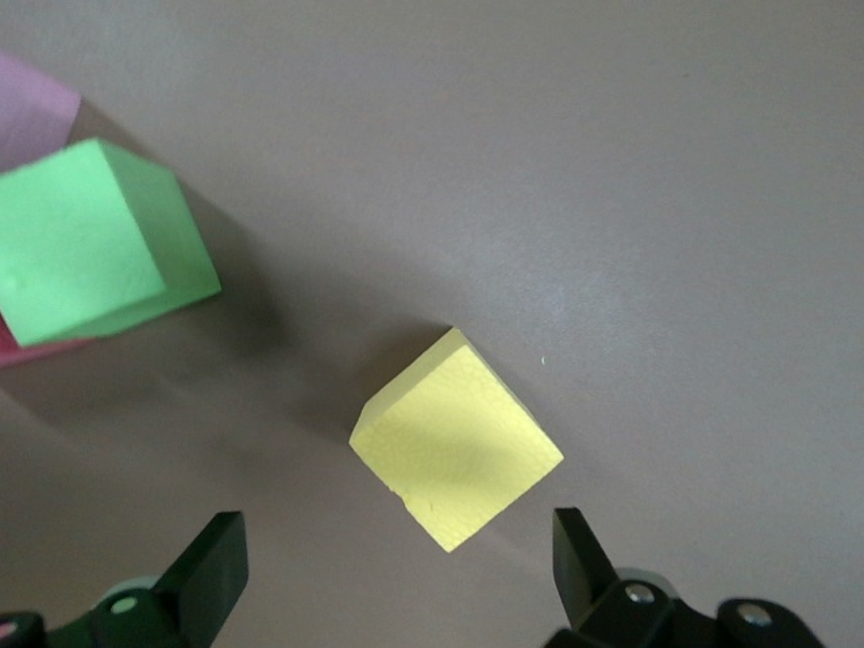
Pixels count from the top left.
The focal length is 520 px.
1. To widen the gap between the yellow foam cube at x=446, y=435 and the pink block at x=37, y=107 by moving only the yellow foam cube at x=446, y=435, should it be shoved right or left in the image?
(A) left
(B) right
B
2. If the yellow foam cube at x=446, y=435 were nudged slightly to the left in the image, would the gap between it and the green cube at x=103, y=253 in the photo shrink?
(A) yes
(B) no
A
